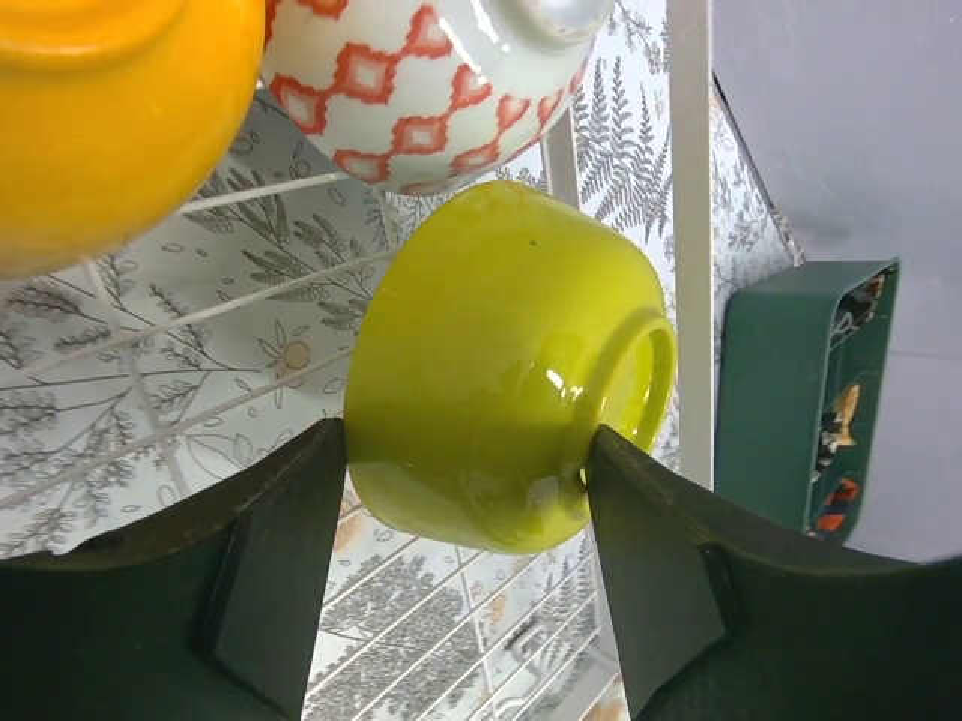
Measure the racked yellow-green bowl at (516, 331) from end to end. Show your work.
Physical span ≈ 9.3 cm
Edge pixels: (447, 541), (575, 210)
Apparent span = √((575 − 447)² + (541 − 210)²) = 355 px
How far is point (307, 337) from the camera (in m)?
0.222
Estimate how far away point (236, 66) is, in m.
0.106
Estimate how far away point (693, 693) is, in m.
0.079
